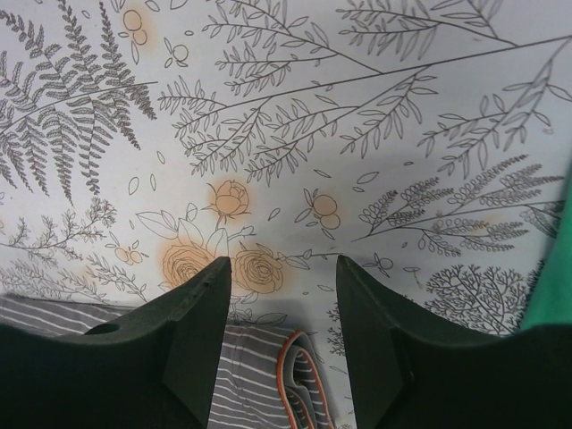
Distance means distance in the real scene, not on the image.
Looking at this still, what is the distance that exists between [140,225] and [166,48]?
0.304 ft

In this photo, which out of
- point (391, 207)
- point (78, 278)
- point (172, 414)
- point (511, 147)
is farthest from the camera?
point (78, 278)

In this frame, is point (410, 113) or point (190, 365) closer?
point (190, 365)

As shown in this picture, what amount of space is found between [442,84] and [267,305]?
12.9 centimetres

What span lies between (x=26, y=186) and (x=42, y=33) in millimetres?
93

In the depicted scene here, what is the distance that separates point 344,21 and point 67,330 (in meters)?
0.27

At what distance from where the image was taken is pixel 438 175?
12.9 centimetres

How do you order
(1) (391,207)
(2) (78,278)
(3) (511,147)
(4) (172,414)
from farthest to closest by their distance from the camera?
(2) (78,278)
(1) (391,207)
(3) (511,147)
(4) (172,414)

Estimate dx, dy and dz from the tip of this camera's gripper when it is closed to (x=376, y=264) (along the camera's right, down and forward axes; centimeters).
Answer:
(4.1, 0.1, 0.4)

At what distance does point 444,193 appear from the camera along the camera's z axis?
131 mm

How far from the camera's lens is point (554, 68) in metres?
0.10

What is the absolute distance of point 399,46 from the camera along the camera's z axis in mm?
115

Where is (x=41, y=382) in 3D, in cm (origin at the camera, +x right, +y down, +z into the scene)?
(-2.8, 1.9, 4.0)

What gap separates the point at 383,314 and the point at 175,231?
129 millimetres

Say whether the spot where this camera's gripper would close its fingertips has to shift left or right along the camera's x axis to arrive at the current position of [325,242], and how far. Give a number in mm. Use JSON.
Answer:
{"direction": "right", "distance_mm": 19}

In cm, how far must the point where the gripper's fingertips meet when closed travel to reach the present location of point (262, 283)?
3.5

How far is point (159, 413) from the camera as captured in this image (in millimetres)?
70

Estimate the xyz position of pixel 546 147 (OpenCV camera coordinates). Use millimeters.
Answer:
(85, -23, 114)

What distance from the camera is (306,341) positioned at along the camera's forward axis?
184 mm

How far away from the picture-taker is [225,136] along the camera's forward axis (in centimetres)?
15.0

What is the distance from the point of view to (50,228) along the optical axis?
0.711 feet

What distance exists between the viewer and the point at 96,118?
16.9 centimetres

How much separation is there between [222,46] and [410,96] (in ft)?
0.24

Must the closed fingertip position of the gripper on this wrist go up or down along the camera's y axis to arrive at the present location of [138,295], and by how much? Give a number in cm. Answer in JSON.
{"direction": "down", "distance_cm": 2.9}

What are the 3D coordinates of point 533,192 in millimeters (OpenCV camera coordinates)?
(86, -9, 121)

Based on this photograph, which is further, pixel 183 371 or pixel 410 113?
pixel 410 113
